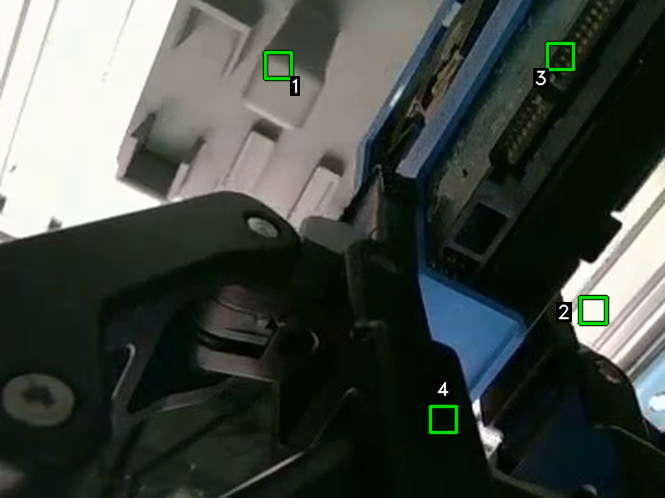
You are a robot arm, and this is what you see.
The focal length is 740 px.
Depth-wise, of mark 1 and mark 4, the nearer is mark 4.
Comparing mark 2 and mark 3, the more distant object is mark 2.
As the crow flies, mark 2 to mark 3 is 459mm.
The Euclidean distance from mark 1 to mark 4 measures 258mm.
